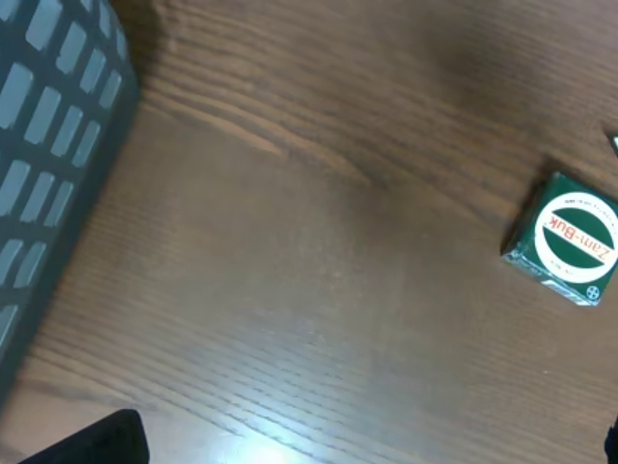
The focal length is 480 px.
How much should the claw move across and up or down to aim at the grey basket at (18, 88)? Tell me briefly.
Shift it 0.145 m left and 0.053 m up.
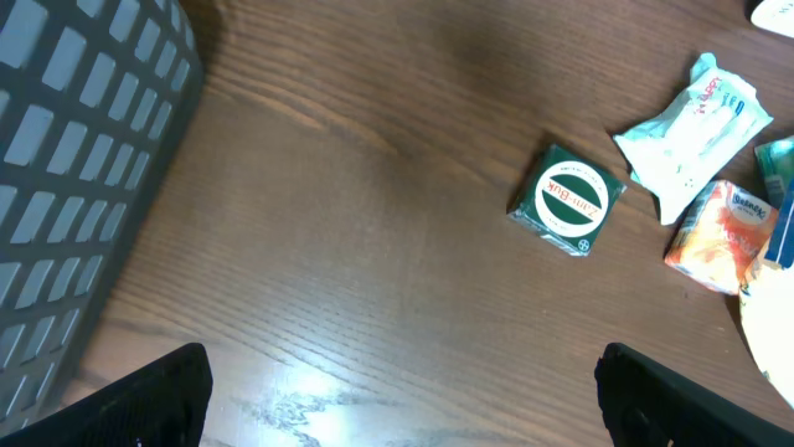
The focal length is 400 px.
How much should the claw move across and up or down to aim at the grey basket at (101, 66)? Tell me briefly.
Shift it 0.144 m left and 0.056 m up.
